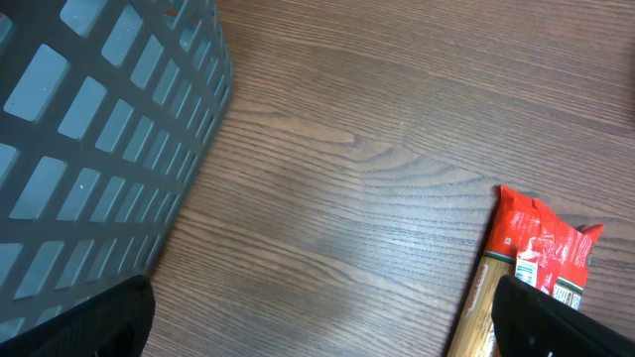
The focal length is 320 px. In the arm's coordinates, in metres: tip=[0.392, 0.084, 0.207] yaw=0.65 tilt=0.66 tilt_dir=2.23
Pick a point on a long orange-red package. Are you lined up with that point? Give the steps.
Long orange-red package: pixel (530, 233)
Where the gripper would land if lowered vertically: (318, 262)
Offset right in the picture ~ 0.180 m
Offset up in the picture ~ 0.027 m
Picture right, in the arm's axes = (cos(yaw), sin(yaw)) = (cos(0.65), sin(0.65)) = (0.796, 0.605)
Picture up, in the arm's axes = (-sin(yaw), cos(yaw)) = (-0.605, 0.796)
Move = offset right * picture right + offset up * picture up = 0.180 * (0.796, 0.605) + 0.027 * (-0.605, 0.796) = (0.127, 0.130) m
New position = tip + move = (0.392, 0.084) + (0.127, 0.130) = (0.519, 0.214) m
Length of the move = sqrt(0.127**2 + 0.130**2) = 0.182 m
Lined up (within 0.02 m)? 0.182 >= 0.02, so no
